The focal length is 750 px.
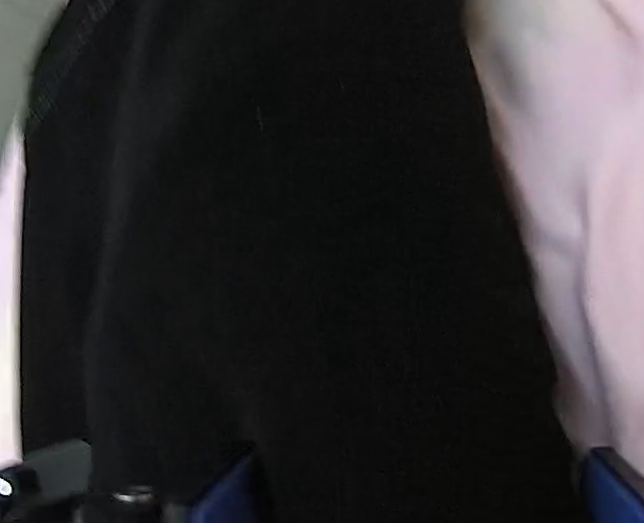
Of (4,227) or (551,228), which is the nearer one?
(551,228)

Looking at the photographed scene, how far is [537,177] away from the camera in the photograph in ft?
0.591

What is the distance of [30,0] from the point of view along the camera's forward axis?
4.046 feet

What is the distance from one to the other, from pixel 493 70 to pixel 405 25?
43 millimetres

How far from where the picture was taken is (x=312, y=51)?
0.581 feet

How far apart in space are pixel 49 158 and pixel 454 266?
0.228 m

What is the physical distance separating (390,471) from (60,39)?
26.6cm

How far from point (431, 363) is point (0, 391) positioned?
30.60 inches

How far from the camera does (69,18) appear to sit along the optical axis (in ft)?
1.052

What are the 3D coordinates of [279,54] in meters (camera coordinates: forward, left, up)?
(0.180, 0.011, 0.051)

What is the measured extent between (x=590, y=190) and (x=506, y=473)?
6.7 cm

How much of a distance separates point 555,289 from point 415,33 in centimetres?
7.0

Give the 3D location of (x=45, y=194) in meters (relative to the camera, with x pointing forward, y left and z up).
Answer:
(0.321, 0.124, 0.030)

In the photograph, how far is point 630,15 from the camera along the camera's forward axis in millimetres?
169

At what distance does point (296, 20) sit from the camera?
7.13 inches

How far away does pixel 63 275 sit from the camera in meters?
0.301

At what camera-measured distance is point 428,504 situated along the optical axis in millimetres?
148

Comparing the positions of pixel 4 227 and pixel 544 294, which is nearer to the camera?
pixel 544 294

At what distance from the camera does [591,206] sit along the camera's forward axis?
16.2cm

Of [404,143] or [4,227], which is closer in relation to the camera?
[404,143]

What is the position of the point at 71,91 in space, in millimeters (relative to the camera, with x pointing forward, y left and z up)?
(309, 110, 73)
